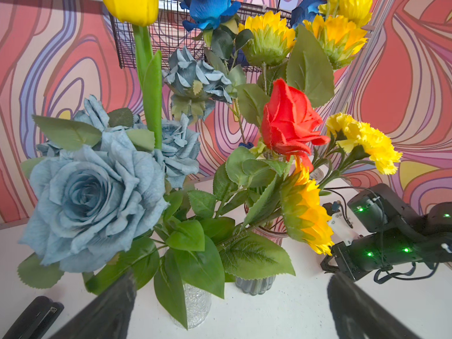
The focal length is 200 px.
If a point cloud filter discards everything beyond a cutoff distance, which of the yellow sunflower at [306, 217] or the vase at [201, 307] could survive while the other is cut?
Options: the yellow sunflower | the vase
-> the yellow sunflower
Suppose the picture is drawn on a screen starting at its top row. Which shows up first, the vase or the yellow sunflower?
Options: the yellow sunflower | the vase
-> the yellow sunflower
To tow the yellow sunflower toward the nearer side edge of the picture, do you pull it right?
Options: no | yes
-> yes
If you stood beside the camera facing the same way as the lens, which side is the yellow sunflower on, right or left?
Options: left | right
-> right
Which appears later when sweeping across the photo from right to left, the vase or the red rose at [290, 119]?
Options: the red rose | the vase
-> the vase
